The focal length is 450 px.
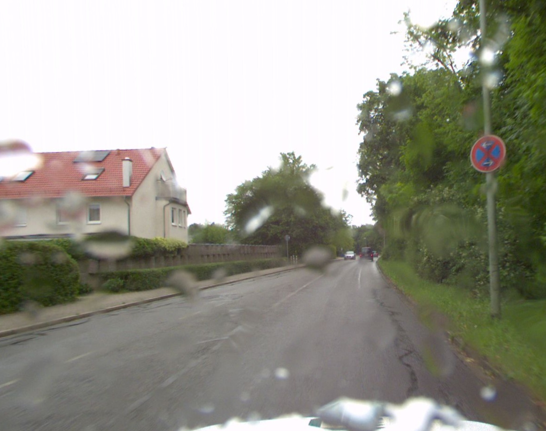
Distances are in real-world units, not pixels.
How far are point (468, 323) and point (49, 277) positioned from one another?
12566 millimetres

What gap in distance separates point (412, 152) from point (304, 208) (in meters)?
29.2

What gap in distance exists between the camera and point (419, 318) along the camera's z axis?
9.07 m

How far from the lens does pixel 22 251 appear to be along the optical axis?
46.6 feet

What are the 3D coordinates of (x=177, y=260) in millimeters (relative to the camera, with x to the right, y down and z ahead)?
(-4898, 2438, 25264)

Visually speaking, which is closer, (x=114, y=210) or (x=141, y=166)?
(x=114, y=210)

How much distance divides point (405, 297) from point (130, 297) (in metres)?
9.67

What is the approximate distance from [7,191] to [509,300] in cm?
3470

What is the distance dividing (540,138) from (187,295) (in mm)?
13551

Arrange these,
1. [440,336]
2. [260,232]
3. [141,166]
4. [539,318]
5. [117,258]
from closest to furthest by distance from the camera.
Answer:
[539,318] < [440,336] < [117,258] < [141,166] < [260,232]

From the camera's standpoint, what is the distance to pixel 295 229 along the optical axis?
5451 cm

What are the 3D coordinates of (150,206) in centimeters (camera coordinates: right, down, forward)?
(-872, -50, 3554)

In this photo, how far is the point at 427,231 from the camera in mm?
13812

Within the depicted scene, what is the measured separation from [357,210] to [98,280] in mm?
29146

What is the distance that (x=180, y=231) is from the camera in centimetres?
3779

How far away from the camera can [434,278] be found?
13.8 metres

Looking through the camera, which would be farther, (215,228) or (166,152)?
(215,228)

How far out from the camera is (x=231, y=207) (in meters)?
60.2

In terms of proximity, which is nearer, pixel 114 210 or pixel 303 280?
pixel 303 280

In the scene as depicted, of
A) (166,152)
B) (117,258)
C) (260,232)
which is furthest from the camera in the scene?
(260,232)

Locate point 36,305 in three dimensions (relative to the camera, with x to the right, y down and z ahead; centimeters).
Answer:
(-686, 268, 1452)

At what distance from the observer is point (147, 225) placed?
3479 centimetres

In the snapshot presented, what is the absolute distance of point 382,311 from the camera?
34.2 ft
